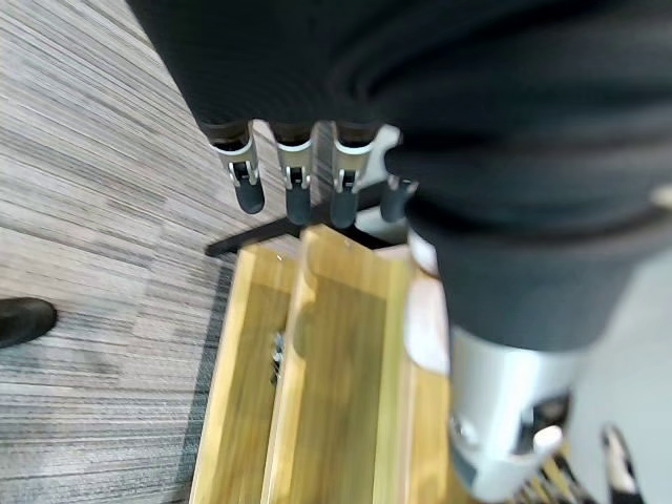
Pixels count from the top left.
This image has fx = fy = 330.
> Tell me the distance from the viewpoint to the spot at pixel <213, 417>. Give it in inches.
approximately 20.7 in
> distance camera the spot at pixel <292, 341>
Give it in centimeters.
approximately 42.6 cm
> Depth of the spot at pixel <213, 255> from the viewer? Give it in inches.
approximately 24.6 in
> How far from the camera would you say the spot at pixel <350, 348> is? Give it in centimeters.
approximately 48.9 cm
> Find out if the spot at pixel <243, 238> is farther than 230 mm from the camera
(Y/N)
Y
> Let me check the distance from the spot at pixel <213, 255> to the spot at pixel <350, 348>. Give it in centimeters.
approximately 32.7 cm
